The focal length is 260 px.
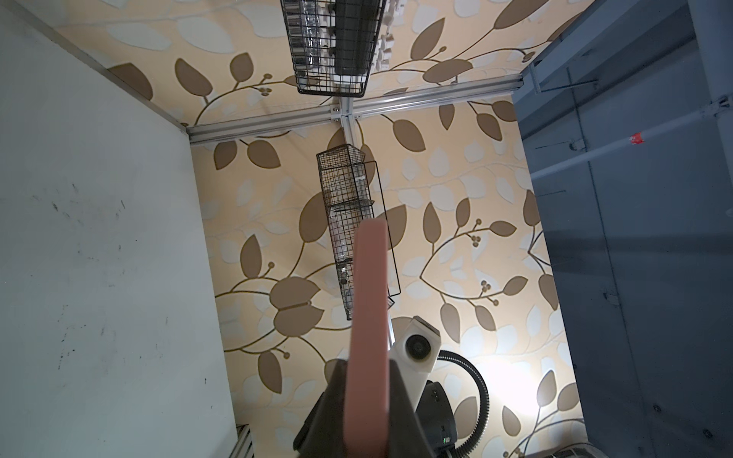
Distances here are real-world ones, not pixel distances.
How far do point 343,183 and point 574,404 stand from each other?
891 mm

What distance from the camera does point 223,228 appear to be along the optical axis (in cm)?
69.5

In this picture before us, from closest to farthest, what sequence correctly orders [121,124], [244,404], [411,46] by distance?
1. [121,124]
2. [411,46]
3. [244,404]

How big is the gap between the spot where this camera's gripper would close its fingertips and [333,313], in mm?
641

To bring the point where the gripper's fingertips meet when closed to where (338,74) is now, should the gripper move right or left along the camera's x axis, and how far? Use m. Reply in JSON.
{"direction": "left", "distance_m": 0.033}

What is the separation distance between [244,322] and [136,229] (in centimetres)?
35.8

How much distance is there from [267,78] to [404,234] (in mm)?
489

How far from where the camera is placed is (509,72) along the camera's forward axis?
2.416 feet

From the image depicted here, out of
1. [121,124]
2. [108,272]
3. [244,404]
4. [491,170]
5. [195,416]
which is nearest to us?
[108,272]

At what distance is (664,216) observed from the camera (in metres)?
2.090

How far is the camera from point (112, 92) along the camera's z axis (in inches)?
16.52

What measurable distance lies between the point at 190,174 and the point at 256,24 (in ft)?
1.173

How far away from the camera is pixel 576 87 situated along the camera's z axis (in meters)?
2.555

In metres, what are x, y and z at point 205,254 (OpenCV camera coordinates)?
(-0.380, 0.058, 0.607)

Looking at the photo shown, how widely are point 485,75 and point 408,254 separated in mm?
525

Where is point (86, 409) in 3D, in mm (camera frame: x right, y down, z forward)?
(-325, 198, 297)

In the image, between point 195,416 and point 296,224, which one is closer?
point 195,416

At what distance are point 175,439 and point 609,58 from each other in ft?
11.668

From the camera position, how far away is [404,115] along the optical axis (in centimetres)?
75.3

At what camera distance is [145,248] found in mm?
429

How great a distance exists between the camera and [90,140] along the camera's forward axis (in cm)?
36.7

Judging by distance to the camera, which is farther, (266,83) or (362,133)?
(362,133)

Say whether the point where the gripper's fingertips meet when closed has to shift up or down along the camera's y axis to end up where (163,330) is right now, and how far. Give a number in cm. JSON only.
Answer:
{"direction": "down", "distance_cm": 11.3}

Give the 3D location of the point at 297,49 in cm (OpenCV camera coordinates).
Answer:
(-7.1, -17.6, 26.8)

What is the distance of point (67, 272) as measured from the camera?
30.5cm

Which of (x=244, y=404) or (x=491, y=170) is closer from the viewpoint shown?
(x=244, y=404)

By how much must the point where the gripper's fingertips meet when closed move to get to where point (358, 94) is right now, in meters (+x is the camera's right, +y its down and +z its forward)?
(-0.010, -0.220, 0.251)
